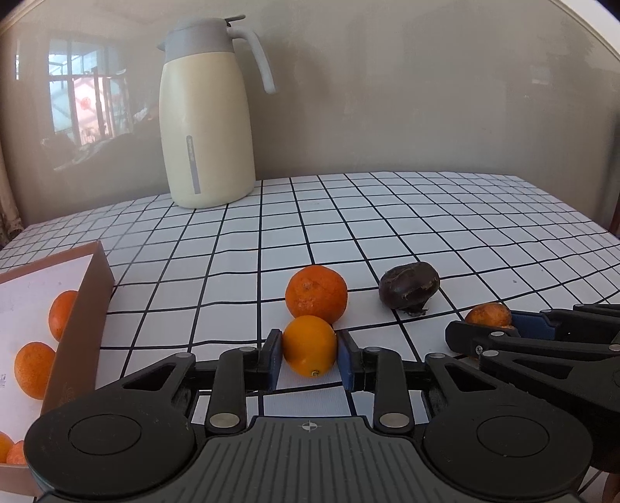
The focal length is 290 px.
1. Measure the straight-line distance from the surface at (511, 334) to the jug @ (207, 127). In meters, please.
0.373 m
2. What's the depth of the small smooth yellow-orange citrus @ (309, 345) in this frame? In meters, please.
0.134 m
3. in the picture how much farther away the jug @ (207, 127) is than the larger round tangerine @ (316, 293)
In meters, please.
0.149 m
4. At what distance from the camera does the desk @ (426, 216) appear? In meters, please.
0.331 m
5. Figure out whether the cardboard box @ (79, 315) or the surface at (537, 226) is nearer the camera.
the cardboard box @ (79, 315)
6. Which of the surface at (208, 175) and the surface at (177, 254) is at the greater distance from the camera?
the surface at (208, 175)
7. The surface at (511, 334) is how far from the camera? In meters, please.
0.113 m
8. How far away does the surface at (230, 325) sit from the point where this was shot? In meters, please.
0.192 m
